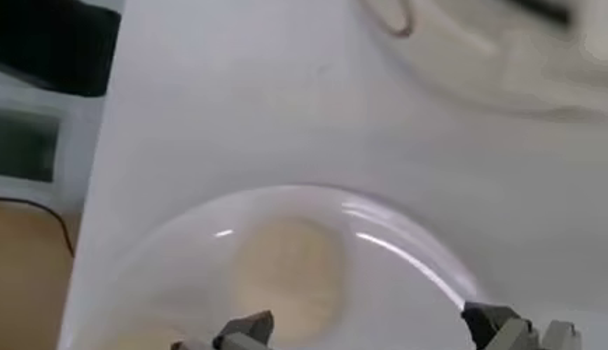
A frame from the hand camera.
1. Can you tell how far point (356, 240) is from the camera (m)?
0.33
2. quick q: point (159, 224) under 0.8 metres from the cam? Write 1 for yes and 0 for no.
1
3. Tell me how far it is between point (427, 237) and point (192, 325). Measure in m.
0.18
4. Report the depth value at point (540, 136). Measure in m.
0.35
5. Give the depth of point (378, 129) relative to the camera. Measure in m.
0.35
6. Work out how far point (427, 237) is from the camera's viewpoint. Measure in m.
0.33
